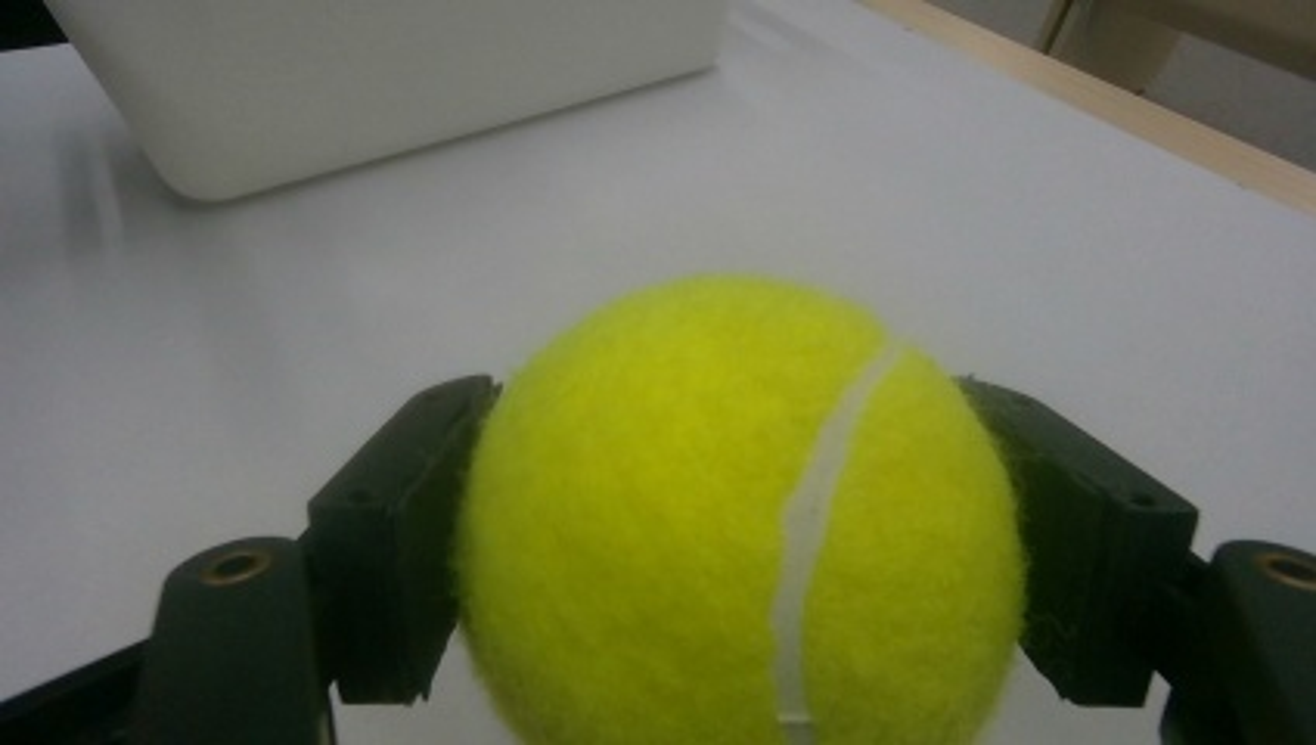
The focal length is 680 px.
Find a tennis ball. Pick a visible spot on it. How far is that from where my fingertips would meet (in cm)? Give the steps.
Where the fingertips would meet: pixel (710, 411), depth ~ 11.2 cm
Tennis ball: pixel (743, 566), depth ~ 6.4 cm
Ahead = object depth - fingertip depth = 6.4 - 11.2 = -4.8 cm
Right of the fingertips ~ -0.1 cm
Down from the fingertips ~ 1.2 cm
Total distance = sqrt(ahead**2 + right**2 + down**2) = sqrt((-4.8)**2 + (-0.1)**2 + 1.2**2) = 4.9 cm
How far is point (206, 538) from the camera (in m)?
0.176
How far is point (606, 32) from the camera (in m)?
0.305
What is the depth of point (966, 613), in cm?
6.8
